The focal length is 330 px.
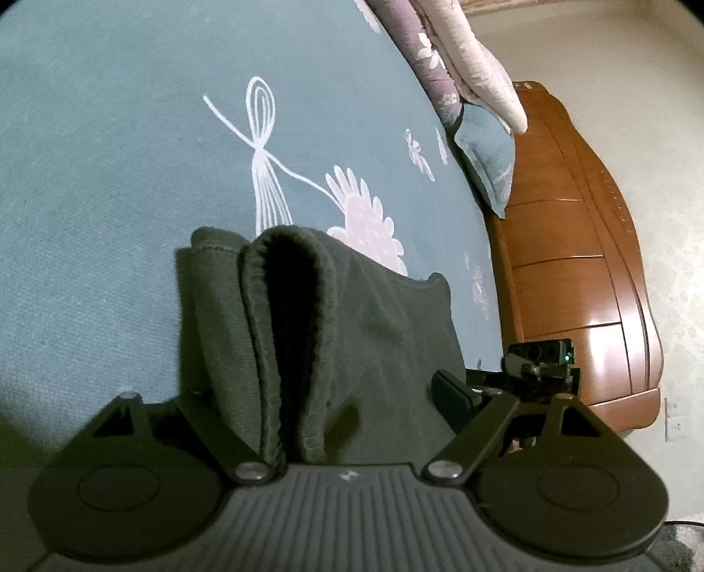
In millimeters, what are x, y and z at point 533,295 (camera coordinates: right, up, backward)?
(635, 3, -1008)

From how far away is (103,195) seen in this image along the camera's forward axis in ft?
0.312

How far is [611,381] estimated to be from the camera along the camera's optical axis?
802 millimetres

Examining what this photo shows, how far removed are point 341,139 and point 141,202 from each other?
0.213m

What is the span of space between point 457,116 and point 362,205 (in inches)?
33.93

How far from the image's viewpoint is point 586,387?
0.834 m

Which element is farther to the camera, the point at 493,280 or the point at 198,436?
the point at 493,280

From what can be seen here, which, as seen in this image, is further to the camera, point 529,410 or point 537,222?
point 537,222

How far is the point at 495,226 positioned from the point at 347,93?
3.285 feet

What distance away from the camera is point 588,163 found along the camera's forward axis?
108.3 centimetres

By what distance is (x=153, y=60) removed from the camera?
0.371 feet

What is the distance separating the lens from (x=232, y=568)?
0.035 metres

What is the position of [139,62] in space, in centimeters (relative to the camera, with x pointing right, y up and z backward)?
(-10.4, 11.6, -10.6)

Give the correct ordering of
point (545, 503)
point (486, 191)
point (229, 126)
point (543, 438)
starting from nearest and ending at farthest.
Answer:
point (545, 503), point (543, 438), point (229, 126), point (486, 191)

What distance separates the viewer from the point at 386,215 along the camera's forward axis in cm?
33.1

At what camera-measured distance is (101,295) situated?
3.62 inches

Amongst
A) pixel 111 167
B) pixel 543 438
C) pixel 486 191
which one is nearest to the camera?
pixel 543 438

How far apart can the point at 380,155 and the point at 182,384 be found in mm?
335

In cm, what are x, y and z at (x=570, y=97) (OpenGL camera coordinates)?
(124.0, 111.9, -127.2)

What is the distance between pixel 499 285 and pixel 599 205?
58.7 centimetres

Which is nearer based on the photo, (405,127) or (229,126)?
(229,126)

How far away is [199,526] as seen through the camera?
0.142ft

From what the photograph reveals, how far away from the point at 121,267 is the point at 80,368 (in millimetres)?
41
